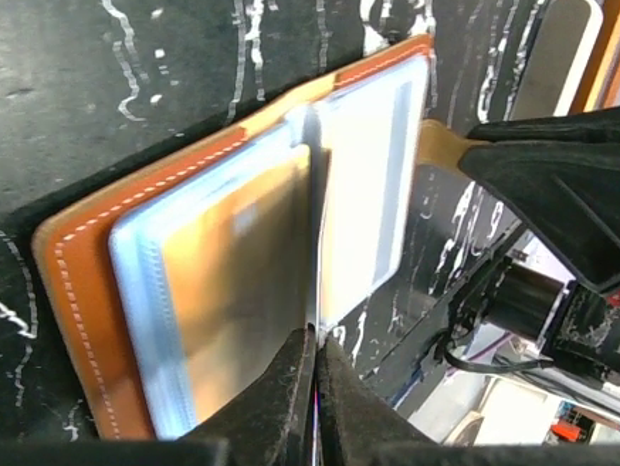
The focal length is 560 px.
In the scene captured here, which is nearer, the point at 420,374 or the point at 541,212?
the point at 541,212

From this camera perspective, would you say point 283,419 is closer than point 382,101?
Yes

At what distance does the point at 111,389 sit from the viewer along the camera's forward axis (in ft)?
0.428

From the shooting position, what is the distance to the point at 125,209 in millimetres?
116

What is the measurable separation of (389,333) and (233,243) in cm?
20.7

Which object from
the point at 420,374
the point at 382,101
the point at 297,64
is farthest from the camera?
the point at 420,374

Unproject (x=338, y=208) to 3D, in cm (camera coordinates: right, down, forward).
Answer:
(0.9, -0.8, 18.3)

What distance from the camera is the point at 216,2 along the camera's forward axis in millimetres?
125

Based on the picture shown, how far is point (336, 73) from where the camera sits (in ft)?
0.554

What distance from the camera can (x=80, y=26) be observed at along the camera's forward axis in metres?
0.101

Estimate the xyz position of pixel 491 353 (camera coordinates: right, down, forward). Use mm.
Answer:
(190, 125, 568)

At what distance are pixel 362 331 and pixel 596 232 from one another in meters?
0.121

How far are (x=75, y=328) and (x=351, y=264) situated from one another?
4.43 inches

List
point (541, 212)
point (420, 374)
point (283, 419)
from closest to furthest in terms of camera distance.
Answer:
1. point (283, 419)
2. point (541, 212)
3. point (420, 374)

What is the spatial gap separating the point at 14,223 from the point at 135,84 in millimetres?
36

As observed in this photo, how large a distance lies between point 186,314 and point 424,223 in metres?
0.195

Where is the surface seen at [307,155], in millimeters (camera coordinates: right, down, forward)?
(-1, -21, 156)

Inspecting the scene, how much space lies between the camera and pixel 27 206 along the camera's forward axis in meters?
0.105

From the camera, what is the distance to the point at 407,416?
1.512 feet

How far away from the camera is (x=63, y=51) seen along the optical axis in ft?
0.329

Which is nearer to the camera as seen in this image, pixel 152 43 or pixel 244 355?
pixel 152 43

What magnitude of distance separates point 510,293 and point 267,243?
38.9cm

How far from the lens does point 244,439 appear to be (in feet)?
0.254
